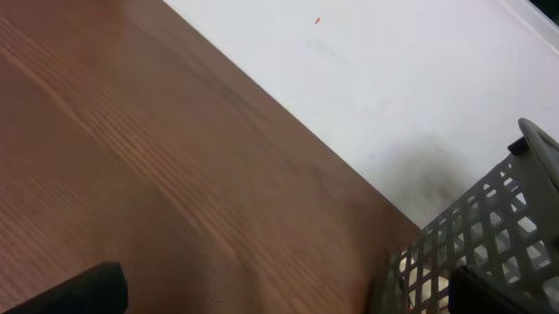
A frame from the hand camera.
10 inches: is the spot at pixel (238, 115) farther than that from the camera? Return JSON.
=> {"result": true}
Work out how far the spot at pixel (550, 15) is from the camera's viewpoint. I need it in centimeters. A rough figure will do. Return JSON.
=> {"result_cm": 49}
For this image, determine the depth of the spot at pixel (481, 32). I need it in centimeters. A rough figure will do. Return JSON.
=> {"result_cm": 50}
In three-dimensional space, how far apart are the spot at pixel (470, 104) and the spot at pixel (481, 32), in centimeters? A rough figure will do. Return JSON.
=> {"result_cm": 11}
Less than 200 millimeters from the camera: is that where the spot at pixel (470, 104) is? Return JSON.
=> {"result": false}
